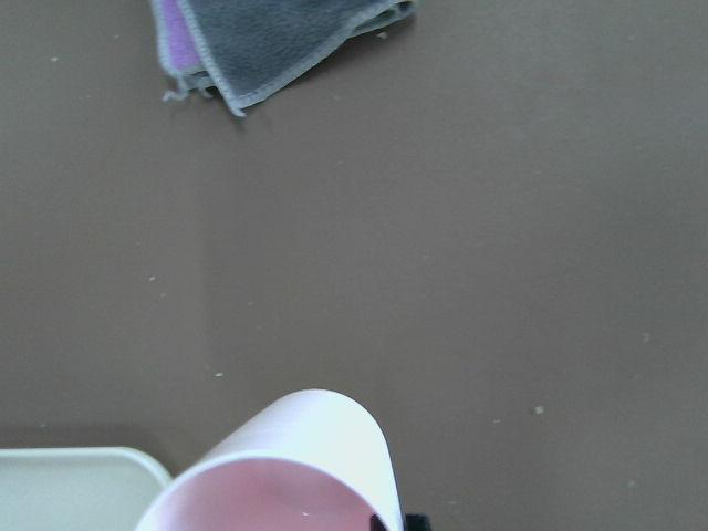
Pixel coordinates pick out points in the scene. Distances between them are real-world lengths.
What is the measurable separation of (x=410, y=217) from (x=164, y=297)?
0.439ft

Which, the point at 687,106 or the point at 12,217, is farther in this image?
the point at 12,217

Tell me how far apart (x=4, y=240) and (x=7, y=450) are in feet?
0.380

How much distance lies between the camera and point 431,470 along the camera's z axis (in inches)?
9.18

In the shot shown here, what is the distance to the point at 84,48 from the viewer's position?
0.931 ft

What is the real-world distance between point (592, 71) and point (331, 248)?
5.59 inches

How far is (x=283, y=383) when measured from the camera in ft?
0.821

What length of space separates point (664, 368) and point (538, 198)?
0.089 meters

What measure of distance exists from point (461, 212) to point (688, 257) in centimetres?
9.6

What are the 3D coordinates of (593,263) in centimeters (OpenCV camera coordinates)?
(10.4, 0.0, 22.3)

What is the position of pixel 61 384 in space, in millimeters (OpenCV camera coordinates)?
(-159, 65, 277)

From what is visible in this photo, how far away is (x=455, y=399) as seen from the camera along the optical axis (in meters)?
0.233

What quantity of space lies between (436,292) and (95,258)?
7.19 inches

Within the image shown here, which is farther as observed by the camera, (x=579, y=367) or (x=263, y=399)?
(x=263, y=399)

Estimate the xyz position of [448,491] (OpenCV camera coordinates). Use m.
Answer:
(0.042, 0.103, 0.231)

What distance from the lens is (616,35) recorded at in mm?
225

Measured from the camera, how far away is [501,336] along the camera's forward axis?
0.753 feet

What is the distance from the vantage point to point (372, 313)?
9.54 inches

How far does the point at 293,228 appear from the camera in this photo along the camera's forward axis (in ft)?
0.829

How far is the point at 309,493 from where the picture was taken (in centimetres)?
22.3

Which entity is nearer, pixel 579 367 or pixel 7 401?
pixel 579 367
